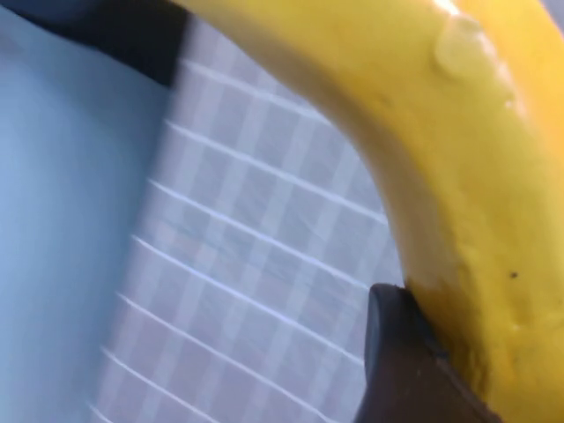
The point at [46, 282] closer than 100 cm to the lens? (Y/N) Y
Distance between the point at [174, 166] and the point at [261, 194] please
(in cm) 8.8 cm
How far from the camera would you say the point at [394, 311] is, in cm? 10.2 cm
